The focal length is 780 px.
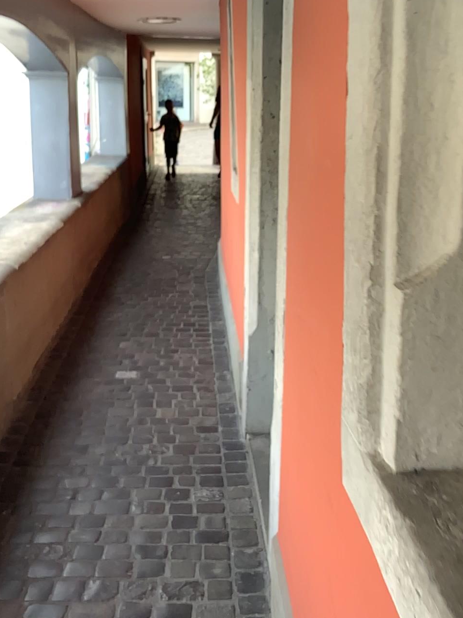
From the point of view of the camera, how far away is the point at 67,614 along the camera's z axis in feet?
7.26

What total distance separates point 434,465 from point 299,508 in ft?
2.10

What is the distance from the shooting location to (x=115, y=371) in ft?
13.3

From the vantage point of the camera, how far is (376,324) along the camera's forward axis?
1022 mm

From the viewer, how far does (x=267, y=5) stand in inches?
109

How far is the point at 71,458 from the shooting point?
3.11m

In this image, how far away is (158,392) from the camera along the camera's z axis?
376 cm

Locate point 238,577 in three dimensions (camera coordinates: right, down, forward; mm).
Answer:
(22, 830, 2386)

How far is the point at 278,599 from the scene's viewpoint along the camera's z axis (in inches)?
88.2

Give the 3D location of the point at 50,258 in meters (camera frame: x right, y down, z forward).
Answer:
(-1.02, -0.28, 4.38)

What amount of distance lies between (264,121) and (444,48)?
82.0 inches

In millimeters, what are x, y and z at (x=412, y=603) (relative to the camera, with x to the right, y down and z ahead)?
(202, 329, 859)

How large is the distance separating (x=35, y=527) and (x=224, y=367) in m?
1.65

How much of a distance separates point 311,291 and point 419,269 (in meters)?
0.51

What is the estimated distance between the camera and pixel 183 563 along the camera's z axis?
2.45m

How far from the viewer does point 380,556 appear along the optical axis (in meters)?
0.99

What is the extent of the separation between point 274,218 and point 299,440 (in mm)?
1494
